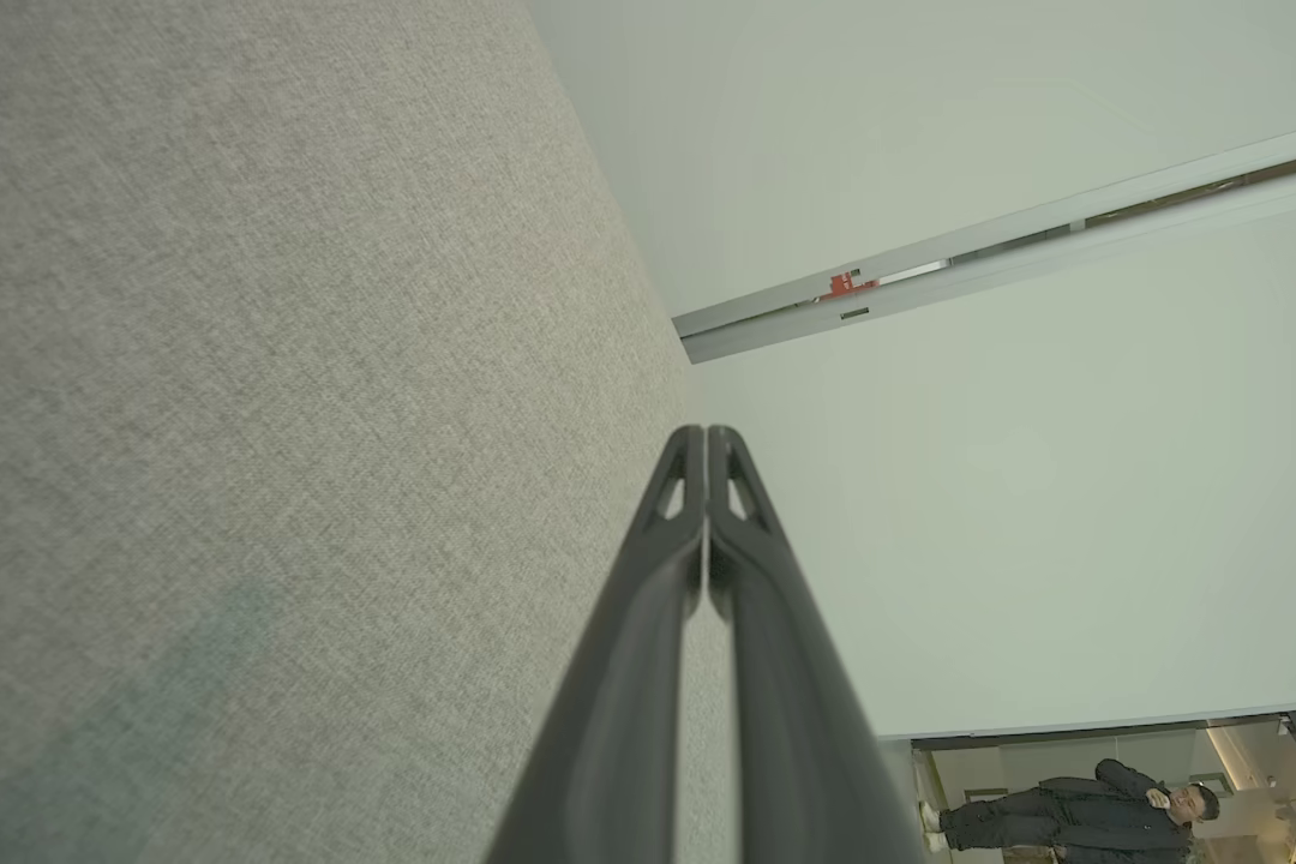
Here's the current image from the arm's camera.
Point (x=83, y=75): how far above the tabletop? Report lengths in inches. 0.0 inches.
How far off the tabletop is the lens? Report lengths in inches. 6.1 inches.
